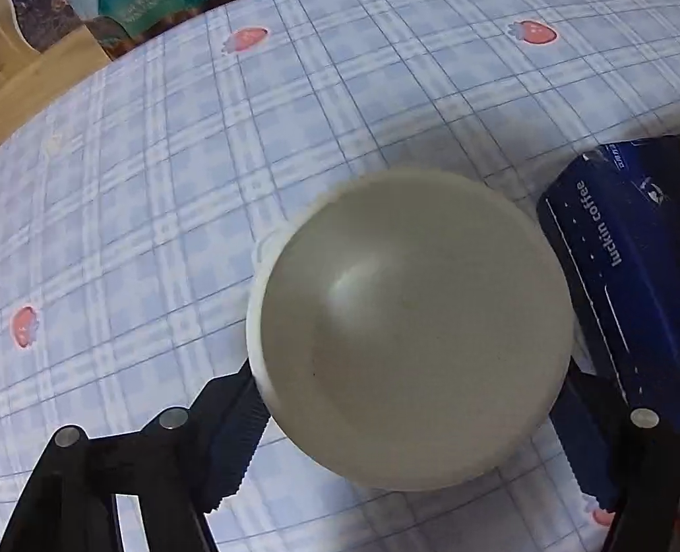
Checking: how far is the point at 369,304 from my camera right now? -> 0.12 metres.
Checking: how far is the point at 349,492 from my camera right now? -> 0.14 metres.
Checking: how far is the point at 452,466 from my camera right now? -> 0.09 metres.
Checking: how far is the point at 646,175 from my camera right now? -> 0.14 metres.
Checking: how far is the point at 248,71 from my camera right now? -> 0.21 metres.
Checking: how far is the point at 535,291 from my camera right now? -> 0.10 metres.
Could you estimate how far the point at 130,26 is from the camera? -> 0.25 metres.
